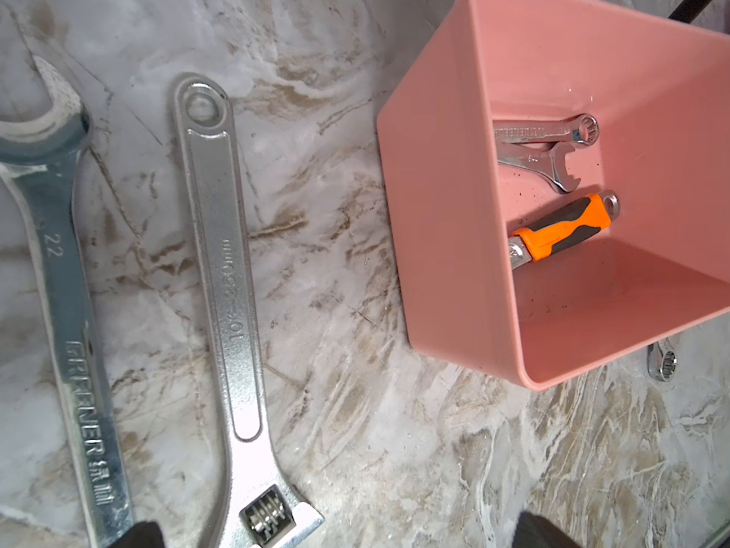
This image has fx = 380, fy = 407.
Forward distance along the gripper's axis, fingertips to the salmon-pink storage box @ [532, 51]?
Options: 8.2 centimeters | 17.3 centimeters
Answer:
17.3 centimeters
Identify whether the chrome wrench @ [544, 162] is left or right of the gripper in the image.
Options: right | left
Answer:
right
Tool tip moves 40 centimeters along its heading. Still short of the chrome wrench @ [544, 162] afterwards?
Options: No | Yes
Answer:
No
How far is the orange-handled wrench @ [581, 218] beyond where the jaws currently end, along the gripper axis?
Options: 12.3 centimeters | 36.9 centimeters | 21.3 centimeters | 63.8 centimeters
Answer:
21.3 centimeters
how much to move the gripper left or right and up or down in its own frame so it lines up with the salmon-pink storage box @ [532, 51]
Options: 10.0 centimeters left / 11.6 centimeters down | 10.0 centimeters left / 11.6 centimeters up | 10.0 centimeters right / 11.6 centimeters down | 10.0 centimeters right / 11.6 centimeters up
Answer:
10.0 centimeters right / 11.6 centimeters up
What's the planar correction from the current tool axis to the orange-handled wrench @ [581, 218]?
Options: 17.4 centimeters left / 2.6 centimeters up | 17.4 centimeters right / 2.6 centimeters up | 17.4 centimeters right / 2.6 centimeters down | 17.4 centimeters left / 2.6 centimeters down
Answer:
17.4 centimeters right / 2.6 centimeters up
